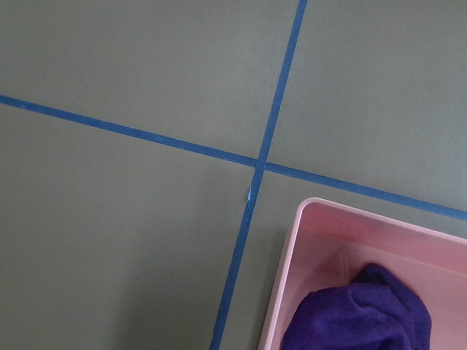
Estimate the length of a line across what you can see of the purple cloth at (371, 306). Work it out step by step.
Actual size ≈ 12.4 cm
Edge pixels: (298, 306), (425, 306)
Apparent size = 425 - 298 = 127 px
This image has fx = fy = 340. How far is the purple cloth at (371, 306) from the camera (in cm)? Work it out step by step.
Distance from the camera = focal length × actual size / apparent size = 340 × 12.4 / 127 = 33.2 cm
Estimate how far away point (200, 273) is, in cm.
35.0
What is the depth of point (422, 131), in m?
0.397
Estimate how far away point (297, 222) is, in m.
0.267
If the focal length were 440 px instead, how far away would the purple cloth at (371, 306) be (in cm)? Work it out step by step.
Distance from the camera = focal length × actual size / apparent size = 440 × 12.4 / 127 = 43.0 cm
